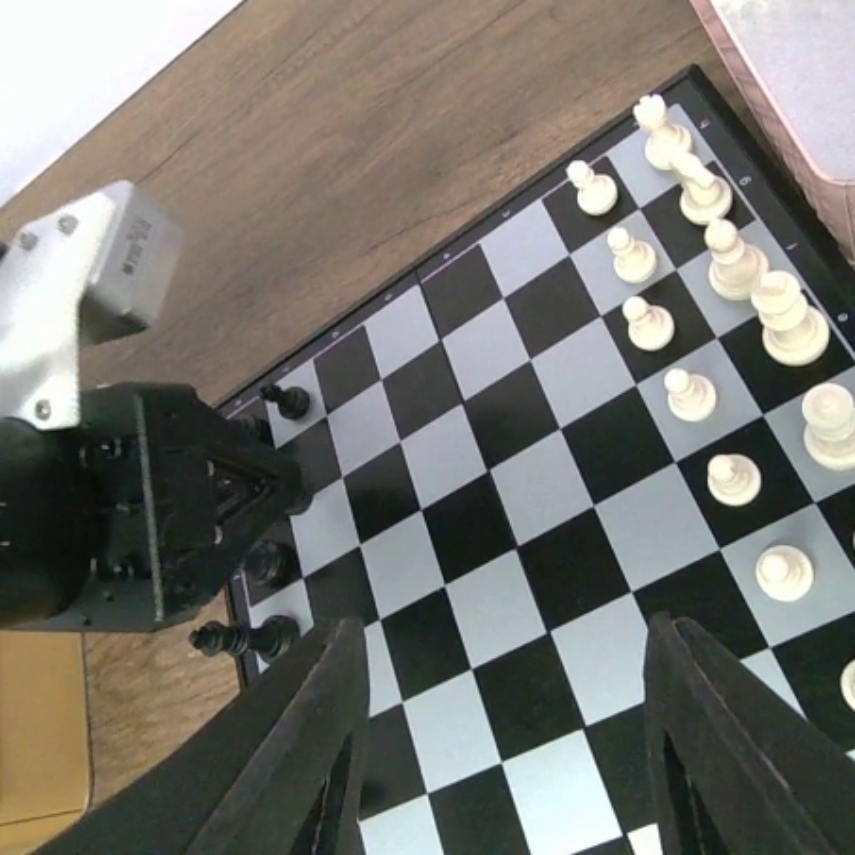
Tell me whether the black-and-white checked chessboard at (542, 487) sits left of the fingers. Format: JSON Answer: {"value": false}
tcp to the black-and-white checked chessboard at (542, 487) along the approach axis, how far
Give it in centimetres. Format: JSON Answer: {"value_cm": 15.5}
